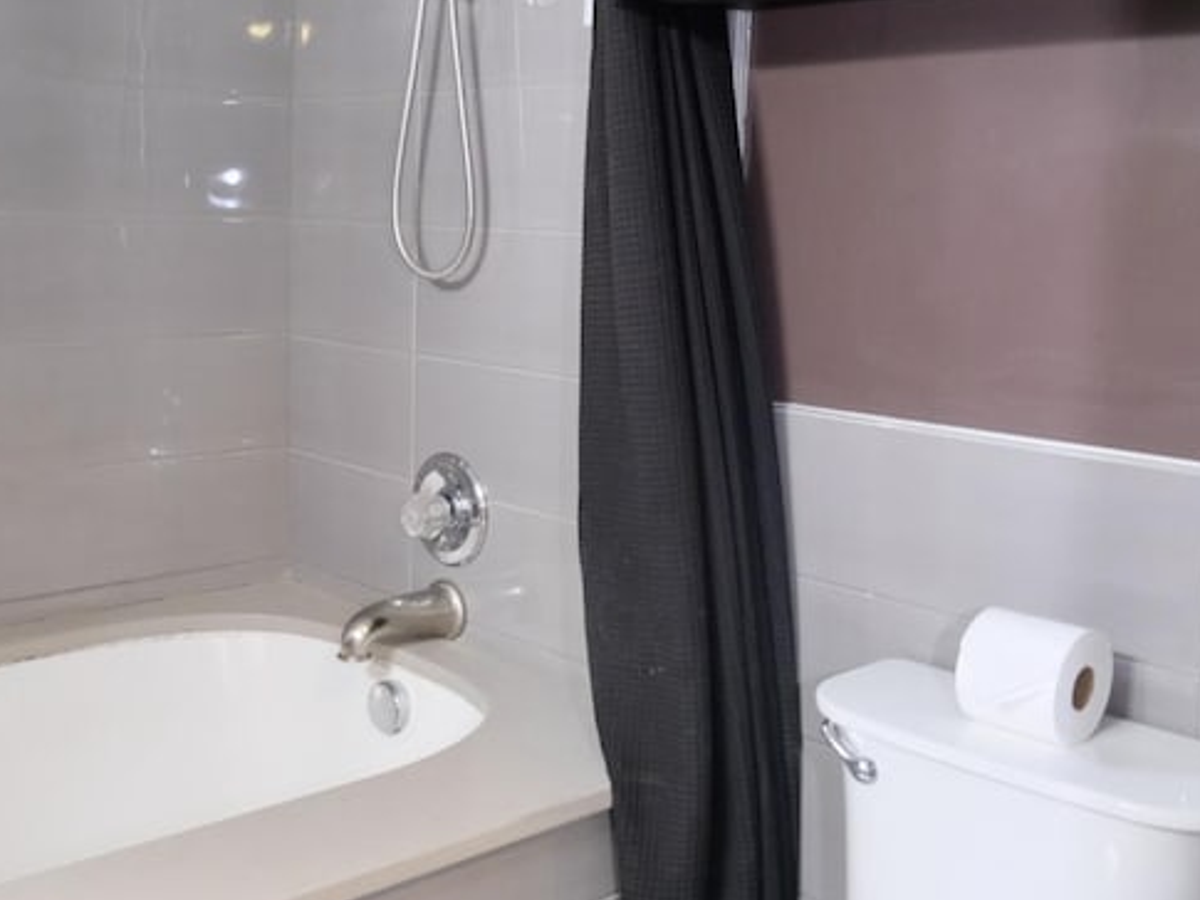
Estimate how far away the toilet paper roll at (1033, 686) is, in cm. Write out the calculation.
Endpoints: (955, 661), (1111, 697)
Real size ~ 15.9 cm
Size in pixels = sqrt((1111 - 955)**2 + (697 - 661)**2) = 160 px
Focal length ~ 1430 px
Depth = focal length * real size / size in pixels = 1430 * 15.9 / 160 = 142.1 cm
